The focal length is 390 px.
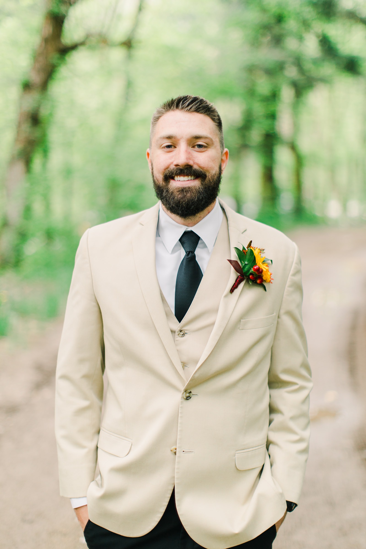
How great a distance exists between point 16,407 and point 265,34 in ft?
25.5

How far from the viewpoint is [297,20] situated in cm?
710

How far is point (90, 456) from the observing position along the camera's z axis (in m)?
1.60

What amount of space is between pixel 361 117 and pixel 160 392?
8.63 m

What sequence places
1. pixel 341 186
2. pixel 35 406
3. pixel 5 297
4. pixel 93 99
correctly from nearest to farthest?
1. pixel 35 406
2. pixel 5 297
3. pixel 93 99
4. pixel 341 186

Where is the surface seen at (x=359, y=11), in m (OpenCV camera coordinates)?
(2.82, -4.21, 6.30)

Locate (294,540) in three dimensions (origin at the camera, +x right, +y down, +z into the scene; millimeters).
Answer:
(726, 1728, 2551)

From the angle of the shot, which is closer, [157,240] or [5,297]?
[157,240]

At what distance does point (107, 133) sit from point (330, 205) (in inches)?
327

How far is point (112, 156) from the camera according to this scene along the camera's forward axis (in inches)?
281

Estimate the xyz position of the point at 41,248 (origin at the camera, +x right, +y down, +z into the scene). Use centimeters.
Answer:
(-231, -42, 642)

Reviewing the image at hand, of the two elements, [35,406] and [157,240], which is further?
[35,406]

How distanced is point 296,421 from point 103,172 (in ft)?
20.4

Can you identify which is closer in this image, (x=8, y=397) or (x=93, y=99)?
(x=8, y=397)

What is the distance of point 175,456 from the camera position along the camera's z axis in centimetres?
148

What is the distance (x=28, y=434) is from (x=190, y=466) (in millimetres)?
2490

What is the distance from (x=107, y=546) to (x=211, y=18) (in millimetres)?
8421

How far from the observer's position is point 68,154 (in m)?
6.98

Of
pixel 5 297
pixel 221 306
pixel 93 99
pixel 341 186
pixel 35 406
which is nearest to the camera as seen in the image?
pixel 221 306

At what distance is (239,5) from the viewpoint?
24.7ft

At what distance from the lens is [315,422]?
3.60 metres

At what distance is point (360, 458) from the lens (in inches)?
125

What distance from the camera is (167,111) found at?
1.68 meters
